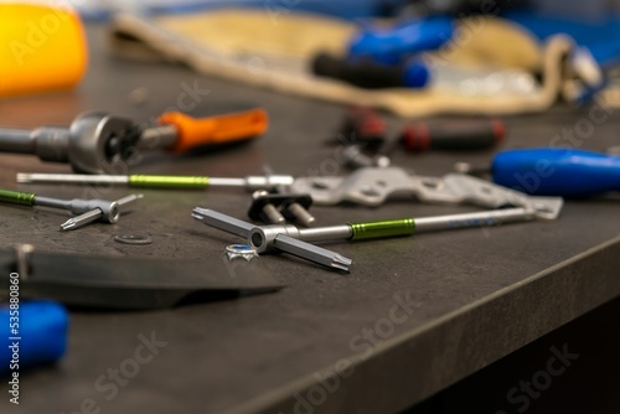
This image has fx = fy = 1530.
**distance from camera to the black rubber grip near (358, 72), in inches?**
~54.2 in

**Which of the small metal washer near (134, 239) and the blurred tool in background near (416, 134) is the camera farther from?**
the blurred tool in background

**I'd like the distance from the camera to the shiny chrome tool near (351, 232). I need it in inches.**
~35.9 in

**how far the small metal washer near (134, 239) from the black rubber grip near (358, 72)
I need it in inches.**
~20.7 in

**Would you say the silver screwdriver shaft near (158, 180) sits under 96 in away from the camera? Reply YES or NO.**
YES

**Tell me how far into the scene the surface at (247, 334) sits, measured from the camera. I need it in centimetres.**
~78.9 cm

